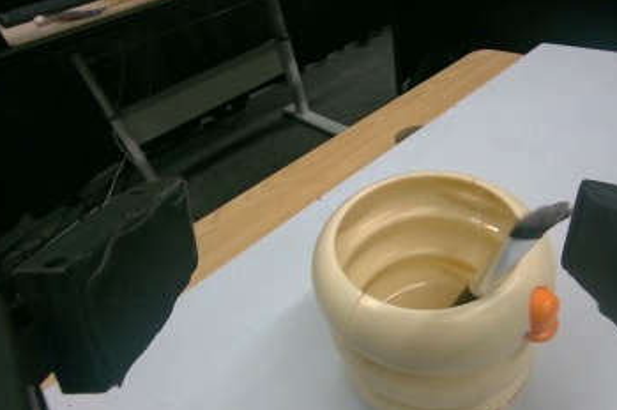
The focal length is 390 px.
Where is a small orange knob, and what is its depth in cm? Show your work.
Position in the image: (545, 301)
Endpoints: (541, 342), (546, 288)
Apparent size = sqrt((546 - 541)^2 + (342 - 288)^2) = 54 px
Real size: about 2.0 cm
Distance = focal length * real size / apparent size = 390 * 2.0 / 54 = 14.4 cm
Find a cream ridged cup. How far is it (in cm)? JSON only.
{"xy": [435, 357], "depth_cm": 13.8}
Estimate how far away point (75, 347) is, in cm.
6.0
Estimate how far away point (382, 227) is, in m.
0.212
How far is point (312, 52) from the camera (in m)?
2.261
